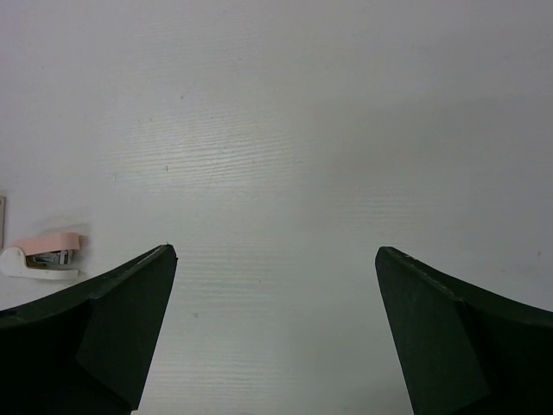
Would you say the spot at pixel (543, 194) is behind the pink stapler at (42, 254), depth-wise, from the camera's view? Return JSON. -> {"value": false}
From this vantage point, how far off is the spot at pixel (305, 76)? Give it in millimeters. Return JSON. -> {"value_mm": 292}
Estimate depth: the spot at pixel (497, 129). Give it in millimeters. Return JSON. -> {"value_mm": 260}
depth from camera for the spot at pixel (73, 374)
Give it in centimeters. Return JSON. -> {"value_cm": 7.7}
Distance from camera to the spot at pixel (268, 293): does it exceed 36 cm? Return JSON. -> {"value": false}
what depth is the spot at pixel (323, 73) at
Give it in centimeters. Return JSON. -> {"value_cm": 28.9}
